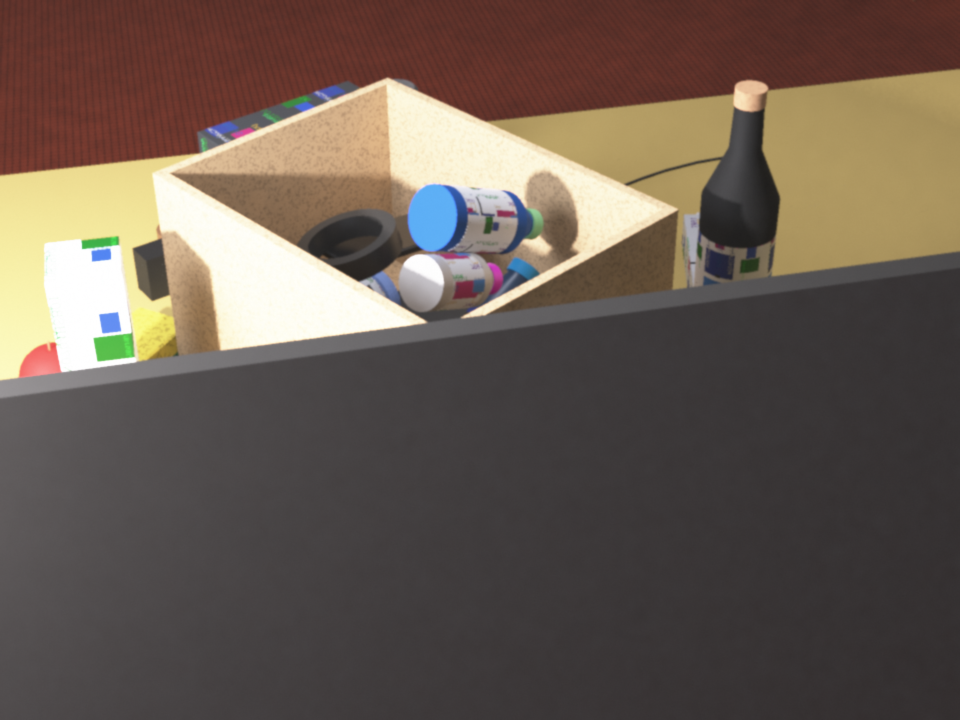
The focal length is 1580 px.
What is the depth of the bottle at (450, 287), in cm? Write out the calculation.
Physical span ≈ 5.0 cm
Opposite edges: (448, 254), (452, 308)
Span in pixels = √((452 − 448)² + (308 − 254)²) = 54 px
Distance = focal length × physical span / span in pixels = 1580 × 5.0 / 54 = 146.3 cm
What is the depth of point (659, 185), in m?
1.937
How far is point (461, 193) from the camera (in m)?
1.427
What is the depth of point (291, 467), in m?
1.040
